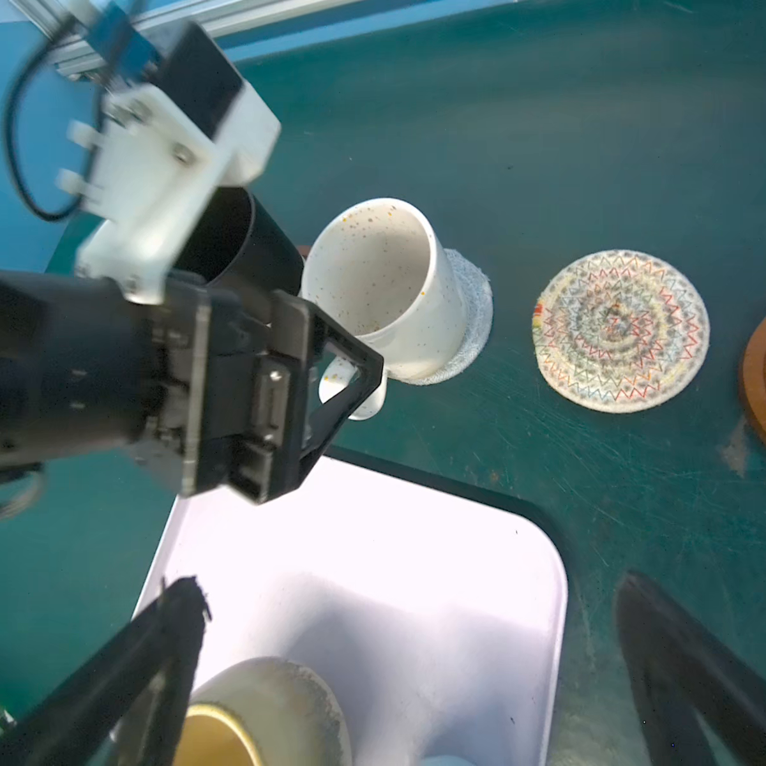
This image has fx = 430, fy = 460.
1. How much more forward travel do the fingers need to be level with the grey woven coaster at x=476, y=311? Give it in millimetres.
Still 243 millimetres.
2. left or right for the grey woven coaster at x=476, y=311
Pretty sure it's right.
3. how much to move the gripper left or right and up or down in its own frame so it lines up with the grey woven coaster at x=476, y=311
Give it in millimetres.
Move 63 millimetres right and 32 millimetres down.
